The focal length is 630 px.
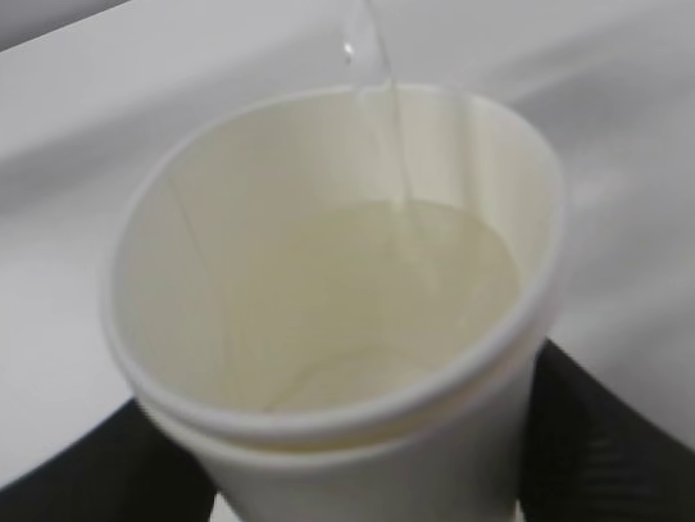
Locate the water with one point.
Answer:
[373, 66]

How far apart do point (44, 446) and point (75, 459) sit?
0.199 m

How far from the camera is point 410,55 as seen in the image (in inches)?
15.21

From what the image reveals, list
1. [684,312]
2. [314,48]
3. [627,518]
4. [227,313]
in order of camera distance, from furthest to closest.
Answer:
[314,48]
[684,312]
[227,313]
[627,518]

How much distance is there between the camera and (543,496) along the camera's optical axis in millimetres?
99

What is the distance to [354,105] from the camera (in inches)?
4.66

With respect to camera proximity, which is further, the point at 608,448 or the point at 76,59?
the point at 76,59

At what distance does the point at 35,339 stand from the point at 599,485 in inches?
11.24

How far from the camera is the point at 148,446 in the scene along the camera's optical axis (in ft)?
0.274

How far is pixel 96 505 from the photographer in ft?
0.229

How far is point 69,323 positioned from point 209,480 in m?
0.226

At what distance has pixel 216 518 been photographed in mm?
211

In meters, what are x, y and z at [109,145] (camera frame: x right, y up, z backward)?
(-0.155, 0.076, -0.417)

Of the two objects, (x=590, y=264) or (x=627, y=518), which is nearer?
(x=627, y=518)

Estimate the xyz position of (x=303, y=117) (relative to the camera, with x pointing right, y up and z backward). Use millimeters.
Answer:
(-8, 27, -120)

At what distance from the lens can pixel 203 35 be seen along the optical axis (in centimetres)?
50.4

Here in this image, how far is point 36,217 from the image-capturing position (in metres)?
0.380

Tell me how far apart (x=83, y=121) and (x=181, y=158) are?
388 millimetres
